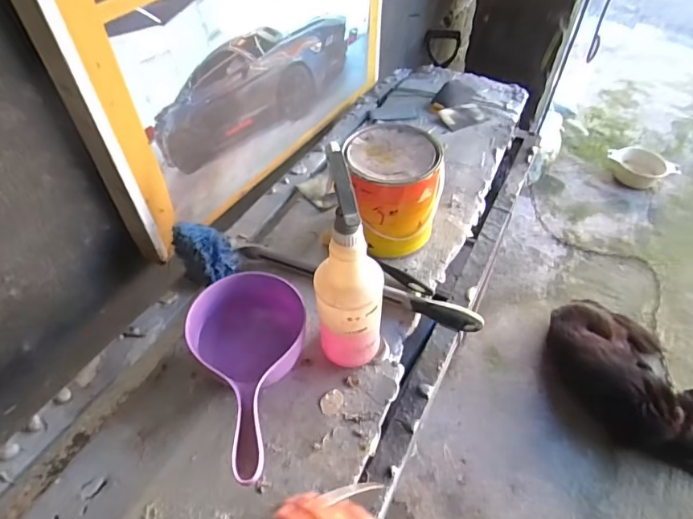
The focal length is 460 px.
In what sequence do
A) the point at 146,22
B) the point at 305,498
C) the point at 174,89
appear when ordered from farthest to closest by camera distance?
1. the point at 174,89
2. the point at 146,22
3. the point at 305,498

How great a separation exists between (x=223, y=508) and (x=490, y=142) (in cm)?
86.7

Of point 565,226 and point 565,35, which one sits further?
point 565,226

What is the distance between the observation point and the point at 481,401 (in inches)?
61.98

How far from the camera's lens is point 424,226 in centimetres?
75.6

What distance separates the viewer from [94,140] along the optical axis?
0.62 meters

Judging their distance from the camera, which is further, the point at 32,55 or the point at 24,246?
the point at 24,246

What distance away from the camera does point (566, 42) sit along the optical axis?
152.7 cm

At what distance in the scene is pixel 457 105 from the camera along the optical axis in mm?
1100

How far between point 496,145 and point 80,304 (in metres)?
0.88

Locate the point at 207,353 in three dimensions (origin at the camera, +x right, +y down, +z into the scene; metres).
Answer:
(-0.182, 0.124, 0.596)

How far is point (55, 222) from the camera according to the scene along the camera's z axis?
0.65 metres

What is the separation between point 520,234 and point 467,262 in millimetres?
1443

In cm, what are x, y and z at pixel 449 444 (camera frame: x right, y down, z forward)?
(33.5, 60.1, 147.7)

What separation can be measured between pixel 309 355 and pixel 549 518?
43.78 inches

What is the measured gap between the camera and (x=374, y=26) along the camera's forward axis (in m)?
1.10

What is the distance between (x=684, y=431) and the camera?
138.9 centimetres

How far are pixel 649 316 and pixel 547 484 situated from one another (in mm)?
837

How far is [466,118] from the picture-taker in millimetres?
1071

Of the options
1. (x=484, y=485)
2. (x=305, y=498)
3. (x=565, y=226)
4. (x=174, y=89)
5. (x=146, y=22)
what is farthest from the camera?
(x=565, y=226)

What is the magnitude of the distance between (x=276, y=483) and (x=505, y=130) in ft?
2.92

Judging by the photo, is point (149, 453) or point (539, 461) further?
point (539, 461)

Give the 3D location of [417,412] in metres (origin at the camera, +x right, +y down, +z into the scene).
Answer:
(0.099, 0.213, 0.633)
